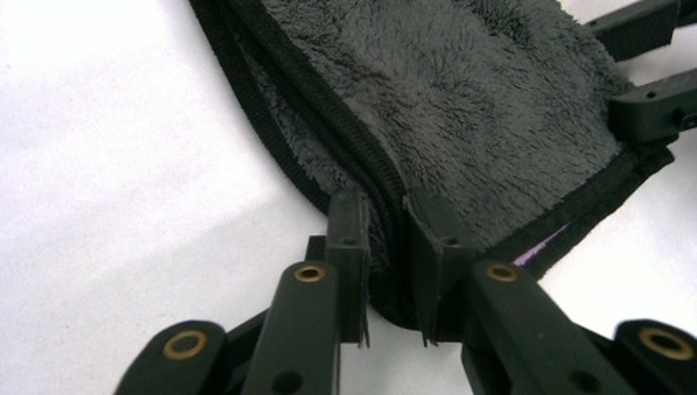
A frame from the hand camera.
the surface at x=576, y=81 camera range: 15.4 centimetres
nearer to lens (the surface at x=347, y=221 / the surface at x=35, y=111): the surface at x=347, y=221
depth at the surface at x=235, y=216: 10.9 centimetres
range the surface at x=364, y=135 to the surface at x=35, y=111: 9.8 centimetres
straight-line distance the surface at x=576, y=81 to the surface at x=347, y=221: 13.4 centimetres
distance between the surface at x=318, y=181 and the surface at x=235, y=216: 2.9 centimetres
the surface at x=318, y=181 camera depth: 10.1 centimetres
